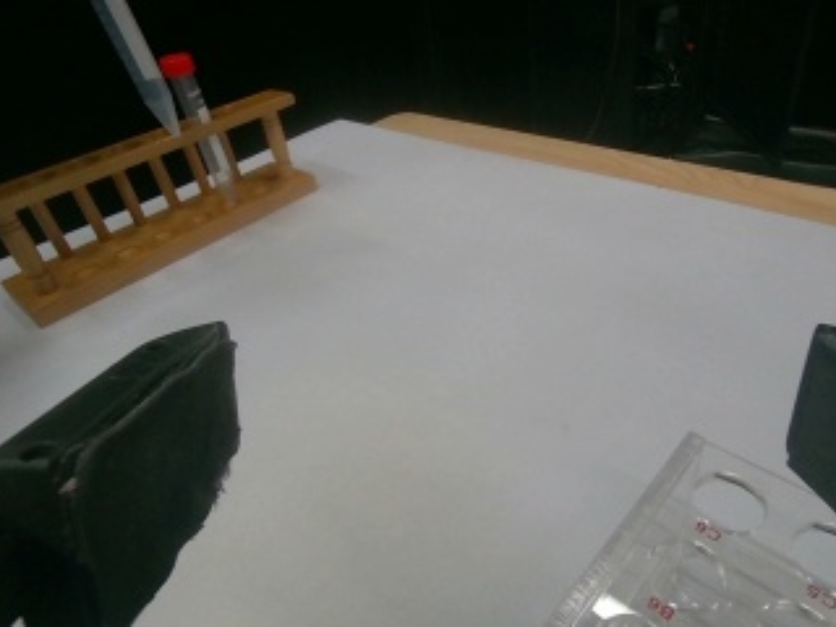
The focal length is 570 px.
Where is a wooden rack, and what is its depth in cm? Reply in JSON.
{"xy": [64, 280], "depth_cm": 39.8}
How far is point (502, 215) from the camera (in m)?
0.429
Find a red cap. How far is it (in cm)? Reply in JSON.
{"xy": [176, 64], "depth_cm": 39.4}
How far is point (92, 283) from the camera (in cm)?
39.4
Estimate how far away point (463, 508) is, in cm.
23.1
